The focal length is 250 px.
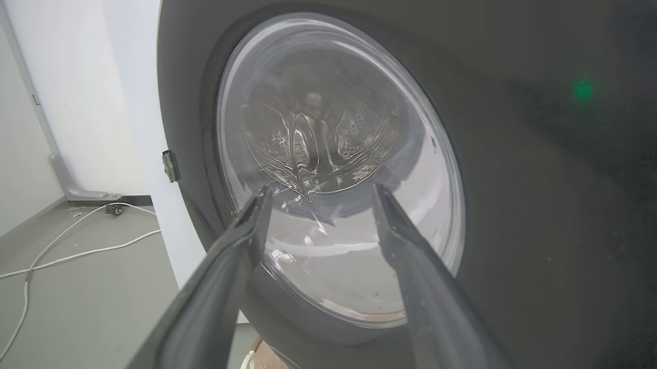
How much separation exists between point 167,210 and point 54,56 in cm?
87.2

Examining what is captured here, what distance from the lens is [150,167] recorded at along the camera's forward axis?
0.41 m

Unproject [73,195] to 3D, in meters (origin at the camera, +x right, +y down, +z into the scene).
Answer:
(-1.039, 0.075, 0.996)

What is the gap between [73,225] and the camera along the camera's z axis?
3.113 feet

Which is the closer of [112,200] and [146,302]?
[146,302]

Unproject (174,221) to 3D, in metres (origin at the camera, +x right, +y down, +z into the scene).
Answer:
(-0.274, 0.081, 0.452)

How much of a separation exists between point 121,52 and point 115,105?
75.2 cm

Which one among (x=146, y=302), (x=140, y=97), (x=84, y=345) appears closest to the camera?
(x=140, y=97)

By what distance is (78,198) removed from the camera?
100.2cm

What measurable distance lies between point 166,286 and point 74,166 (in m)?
0.71

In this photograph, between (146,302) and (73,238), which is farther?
(73,238)

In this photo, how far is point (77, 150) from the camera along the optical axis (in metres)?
0.95

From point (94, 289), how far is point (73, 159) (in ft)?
1.92

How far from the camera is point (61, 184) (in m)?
0.98

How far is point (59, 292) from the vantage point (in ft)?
2.23

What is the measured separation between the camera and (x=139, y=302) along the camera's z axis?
0.67 m

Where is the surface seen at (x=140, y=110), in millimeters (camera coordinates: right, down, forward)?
(-272, -98, 365)

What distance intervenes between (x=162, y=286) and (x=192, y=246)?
1.228ft

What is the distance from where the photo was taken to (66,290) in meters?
0.69

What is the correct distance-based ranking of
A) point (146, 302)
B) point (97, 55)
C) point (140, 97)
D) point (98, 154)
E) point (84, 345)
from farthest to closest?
1. point (98, 154)
2. point (97, 55)
3. point (146, 302)
4. point (84, 345)
5. point (140, 97)

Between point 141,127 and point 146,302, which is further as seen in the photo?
point 146,302

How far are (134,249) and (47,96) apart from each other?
25.34 inches

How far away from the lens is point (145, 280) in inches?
28.89
